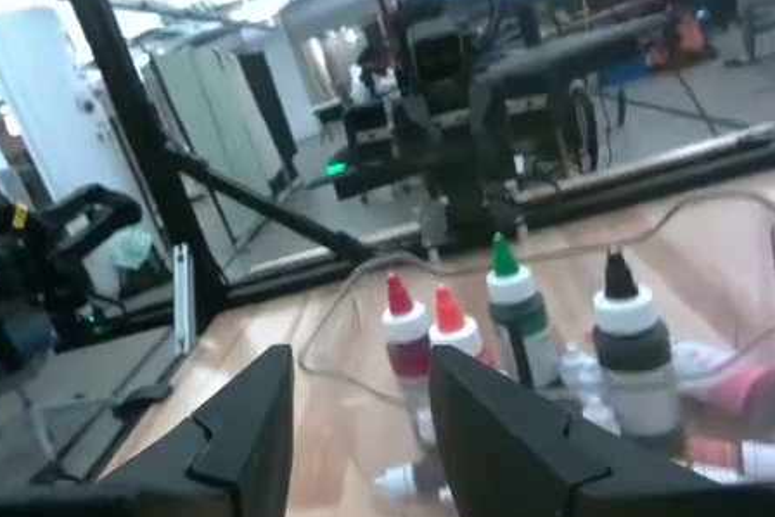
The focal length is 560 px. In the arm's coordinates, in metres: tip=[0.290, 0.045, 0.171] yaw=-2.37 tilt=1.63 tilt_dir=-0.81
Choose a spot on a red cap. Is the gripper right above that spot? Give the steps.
Red cap: at (450, 317)
Going straight down, the gripper lands: below the picture
Offset right in the picture ≈ 0.046 m
Offset up in the picture ≈ 0.182 m
Picture right, in the arm's axes = (cos(yaw), sin(yaw)) = (cos(-2.37), sin(-2.37)) = (-0.717, -0.697)
Picture up, in the arm's axes = (-sin(yaw), cos(yaw)) = (0.697, -0.717)
Move = offset right · picture right + offset up · picture up = 0.046 · (-0.717, -0.697) + 0.182 · (0.697, -0.717) = (0.094, -0.163) m
Goal = tip + move = (0.290, 0.045) + (0.094, -0.163) = (0.384, -0.118) m
Distance to move = √(0.094² + (-0.163)²) = 0.188 m
Lined up (within 0.02 m)? 0.188 ≥ 0.02, so no
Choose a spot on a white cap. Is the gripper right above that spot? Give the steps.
White cap: at (627, 317)
Going straight down, the gripper lands: below the picture
Offset right in the picture ≈ 0.126 m
Offset up in the picture ≈ 0.155 m
Picture right, in the arm's axes = (cos(yaw), sin(yaw)) = (cos(-2.37), sin(-2.37)) = (-0.717, -0.697)
Picture up, in the arm's axes = (-sin(yaw), cos(yaw)) = (0.697, -0.717)
Move = offset right · picture right + offset up · picture up = 0.126 · (-0.717, -0.697) + 0.155 · (0.697, -0.717) = (0.018, -0.199) m
Goal = tip + move = (0.290, 0.045) + (0.018, -0.199) = (0.308, -0.154) m
Distance to move = √(0.018² + (-0.199)²) = 0.200 m
Lined up (within 0.02 m)? 0.200 ≥ 0.02, so no
